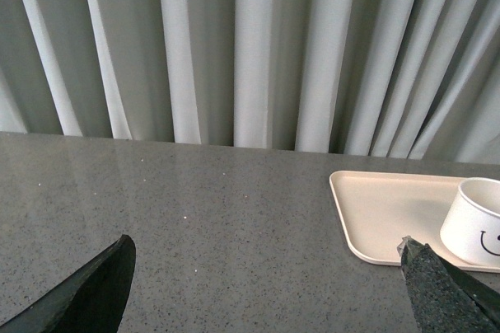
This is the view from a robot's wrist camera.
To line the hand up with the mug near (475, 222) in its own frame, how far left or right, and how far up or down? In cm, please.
28.5 cm right / 17.5 cm down
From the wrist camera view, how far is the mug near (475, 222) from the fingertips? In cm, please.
41.1 cm
